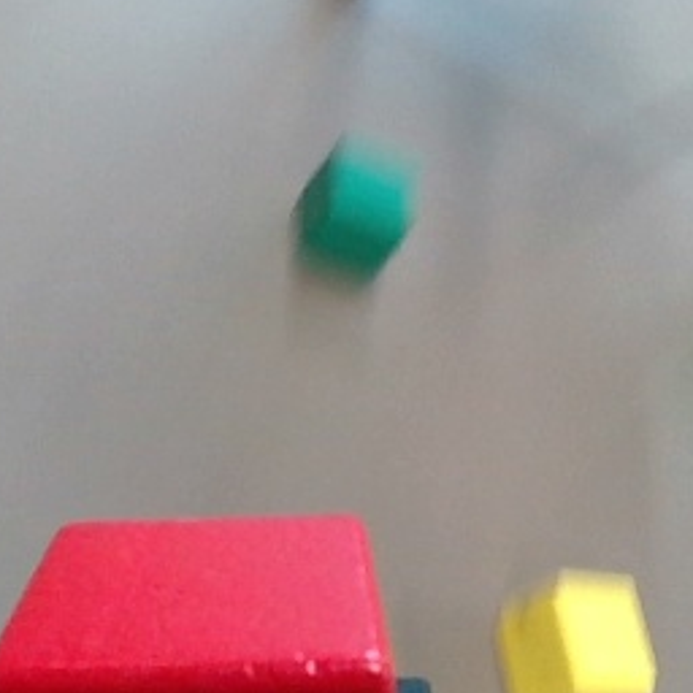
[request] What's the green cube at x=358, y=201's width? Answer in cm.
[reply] 6.2 cm
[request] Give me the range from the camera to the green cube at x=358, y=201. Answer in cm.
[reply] 59.4 cm
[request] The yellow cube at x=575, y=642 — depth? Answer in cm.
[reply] 48.1 cm
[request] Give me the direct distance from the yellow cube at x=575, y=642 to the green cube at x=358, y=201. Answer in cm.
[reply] 26.1 cm
